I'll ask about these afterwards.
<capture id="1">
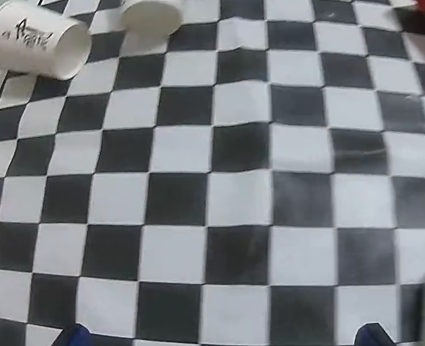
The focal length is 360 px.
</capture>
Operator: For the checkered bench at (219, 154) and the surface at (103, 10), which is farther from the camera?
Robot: the surface at (103, 10)
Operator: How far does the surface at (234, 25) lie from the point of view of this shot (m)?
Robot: ~0.307 m
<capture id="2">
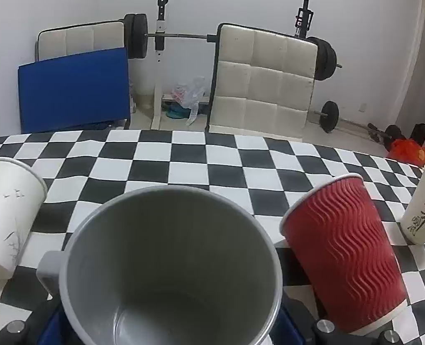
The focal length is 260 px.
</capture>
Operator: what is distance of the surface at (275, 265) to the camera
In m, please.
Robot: ~0.090 m
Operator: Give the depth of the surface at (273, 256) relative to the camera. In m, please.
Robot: ~0.092 m
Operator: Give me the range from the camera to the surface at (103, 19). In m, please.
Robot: ~1.511 m
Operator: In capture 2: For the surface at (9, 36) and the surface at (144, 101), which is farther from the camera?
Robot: the surface at (144, 101)
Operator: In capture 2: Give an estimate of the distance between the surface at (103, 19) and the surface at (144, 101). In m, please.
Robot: ~0.780 m
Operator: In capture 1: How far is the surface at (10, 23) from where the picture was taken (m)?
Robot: ~0.263 m
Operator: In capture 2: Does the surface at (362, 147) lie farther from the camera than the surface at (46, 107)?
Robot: yes
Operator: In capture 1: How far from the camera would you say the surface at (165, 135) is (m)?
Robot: ~0.267 m
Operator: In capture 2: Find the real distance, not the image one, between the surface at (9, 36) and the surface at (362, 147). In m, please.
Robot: ~2.615 m
